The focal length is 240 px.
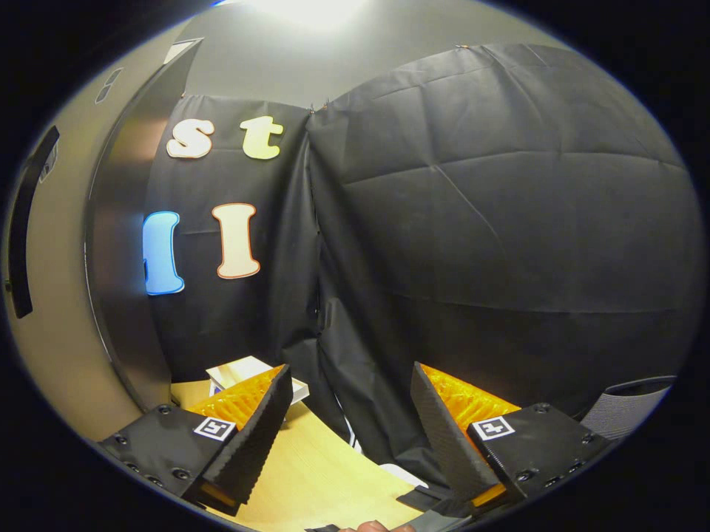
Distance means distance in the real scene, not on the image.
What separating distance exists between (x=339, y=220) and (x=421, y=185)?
0.35 meters

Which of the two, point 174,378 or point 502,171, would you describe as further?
point 174,378

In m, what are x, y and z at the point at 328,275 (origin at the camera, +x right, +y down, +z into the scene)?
(-0.104, 0.045, 0.925)

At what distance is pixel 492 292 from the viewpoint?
0.43 metres

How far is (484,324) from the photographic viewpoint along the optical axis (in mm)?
456

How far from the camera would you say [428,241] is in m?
0.53

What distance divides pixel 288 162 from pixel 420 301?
0.82 m

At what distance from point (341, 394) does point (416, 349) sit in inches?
19.81

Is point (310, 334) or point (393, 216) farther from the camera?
point (310, 334)

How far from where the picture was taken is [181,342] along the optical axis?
0.61 meters

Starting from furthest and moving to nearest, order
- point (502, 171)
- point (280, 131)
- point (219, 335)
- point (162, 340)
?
1. point (280, 131)
2. point (219, 335)
3. point (162, 340)
4. point (502, 171)

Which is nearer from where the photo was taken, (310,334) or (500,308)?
(500,308)

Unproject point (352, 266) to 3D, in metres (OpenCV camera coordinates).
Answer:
(-0.008, 0.001, 0.772)

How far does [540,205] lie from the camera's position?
340 mm

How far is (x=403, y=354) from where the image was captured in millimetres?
653

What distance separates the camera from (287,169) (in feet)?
2.95

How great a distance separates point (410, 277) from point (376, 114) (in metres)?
0.59

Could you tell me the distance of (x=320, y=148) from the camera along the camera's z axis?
32.60 inches

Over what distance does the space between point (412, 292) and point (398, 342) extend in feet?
0.65

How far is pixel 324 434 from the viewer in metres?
0.44

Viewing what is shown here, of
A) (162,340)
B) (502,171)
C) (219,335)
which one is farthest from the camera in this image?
(219,335)

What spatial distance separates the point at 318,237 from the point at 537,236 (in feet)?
2.50

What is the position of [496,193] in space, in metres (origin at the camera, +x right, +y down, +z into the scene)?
(0.294, -0.173, 0.405)
